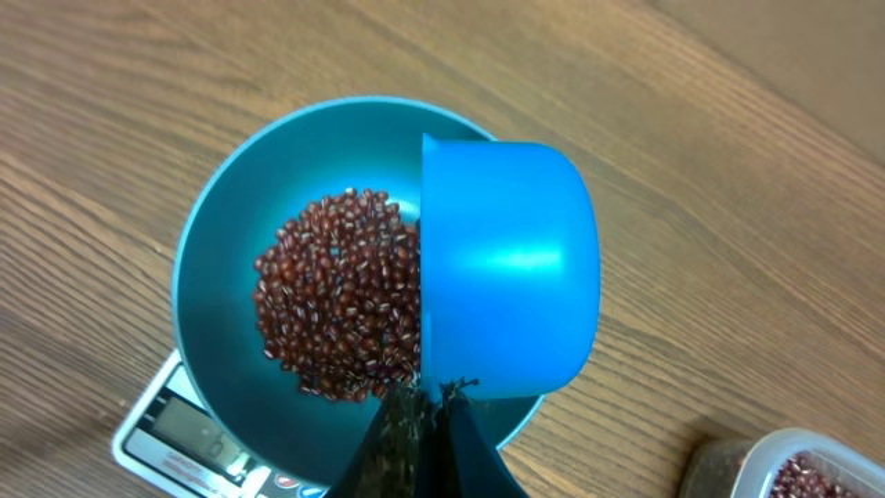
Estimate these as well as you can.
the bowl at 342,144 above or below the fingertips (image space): Above.
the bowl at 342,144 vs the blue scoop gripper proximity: The blue scoop.
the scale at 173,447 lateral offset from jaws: Left by 14.1 centimetres.
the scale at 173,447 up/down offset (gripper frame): Down by 12.3 centimetres.
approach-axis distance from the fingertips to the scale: 9.7 centimetres.
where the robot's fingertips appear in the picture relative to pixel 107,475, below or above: Above.
